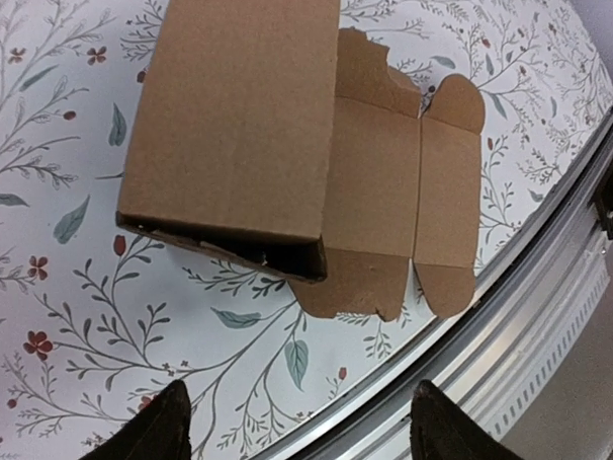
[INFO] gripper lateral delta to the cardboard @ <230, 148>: 20 millimetres to the left
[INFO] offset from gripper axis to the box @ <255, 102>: 14 millimetres to the left and 78 millimetres up
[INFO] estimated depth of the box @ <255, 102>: 96 millimetres
